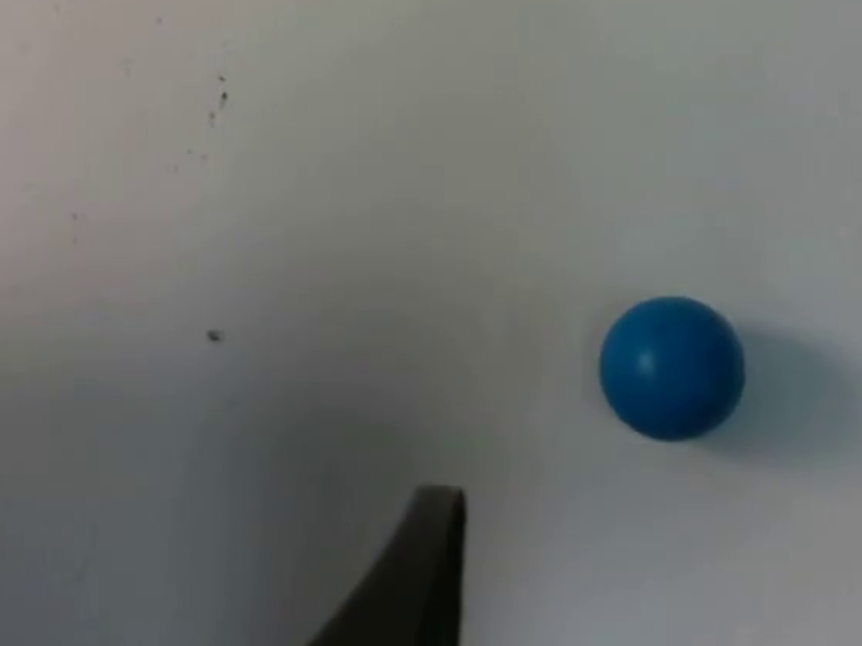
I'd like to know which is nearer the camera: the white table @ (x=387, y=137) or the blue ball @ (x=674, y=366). the blue ball
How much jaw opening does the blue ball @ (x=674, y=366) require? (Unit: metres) 0.040 m
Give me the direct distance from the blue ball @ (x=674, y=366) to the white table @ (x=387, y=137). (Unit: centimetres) 12.3 cm
